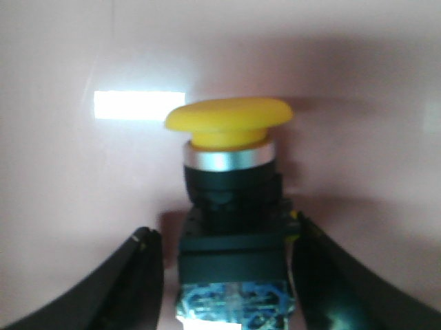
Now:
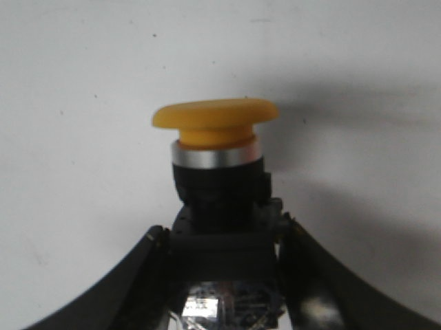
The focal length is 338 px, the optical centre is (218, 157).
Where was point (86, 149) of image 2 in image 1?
out of view
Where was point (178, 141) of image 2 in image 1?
moved
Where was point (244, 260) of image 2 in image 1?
moved
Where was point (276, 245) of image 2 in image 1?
on the gripper
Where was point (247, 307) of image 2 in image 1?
moved
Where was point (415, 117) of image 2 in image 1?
out of view
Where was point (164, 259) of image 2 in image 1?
on the gripper
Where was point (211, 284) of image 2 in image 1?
moved
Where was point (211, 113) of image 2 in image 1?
moved
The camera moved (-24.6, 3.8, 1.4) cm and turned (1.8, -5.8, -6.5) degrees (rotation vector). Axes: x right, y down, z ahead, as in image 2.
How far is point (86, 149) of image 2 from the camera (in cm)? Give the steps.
In image 1: out of view, so can't triangulate
Depth ~ 18.4 cm
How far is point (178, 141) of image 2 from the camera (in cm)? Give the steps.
In image 1: it moved, so can't triangulate
Depth ~ 10.3 cm
